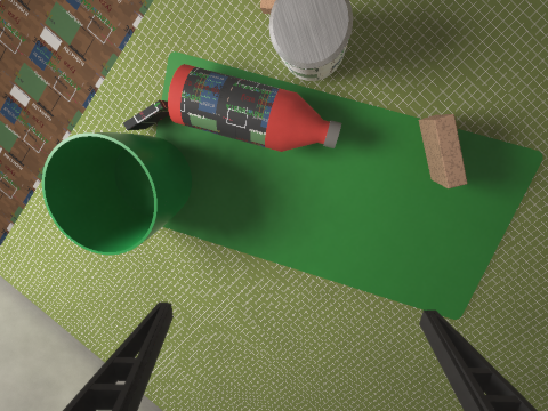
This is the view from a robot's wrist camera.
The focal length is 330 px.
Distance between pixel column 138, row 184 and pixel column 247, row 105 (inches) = 8.4
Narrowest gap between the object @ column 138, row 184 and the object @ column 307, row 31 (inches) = 6.7
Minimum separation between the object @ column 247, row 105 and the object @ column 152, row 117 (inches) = 0.6
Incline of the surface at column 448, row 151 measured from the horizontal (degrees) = 1
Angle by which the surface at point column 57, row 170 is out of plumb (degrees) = 1
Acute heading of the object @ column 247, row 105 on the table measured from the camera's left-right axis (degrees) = 14
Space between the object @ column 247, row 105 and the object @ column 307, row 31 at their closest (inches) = 0.7
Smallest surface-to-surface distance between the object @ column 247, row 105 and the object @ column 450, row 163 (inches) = 3.6
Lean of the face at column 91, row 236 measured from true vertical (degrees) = 2
